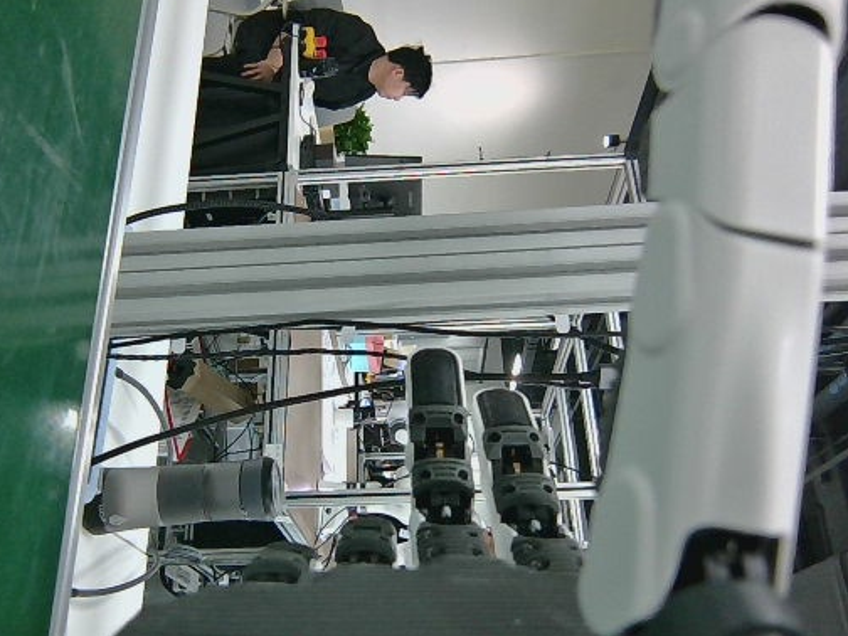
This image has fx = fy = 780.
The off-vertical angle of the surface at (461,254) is 1 degree.
